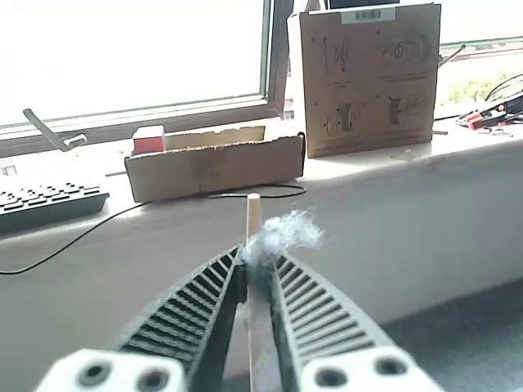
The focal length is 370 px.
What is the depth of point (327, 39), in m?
0.428
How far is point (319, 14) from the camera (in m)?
0.415
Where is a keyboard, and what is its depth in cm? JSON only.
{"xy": [35, 206], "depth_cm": 34.0}
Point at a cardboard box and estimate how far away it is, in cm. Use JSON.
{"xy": [364, 61], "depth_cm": 44.4}
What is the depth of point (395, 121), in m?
0.482
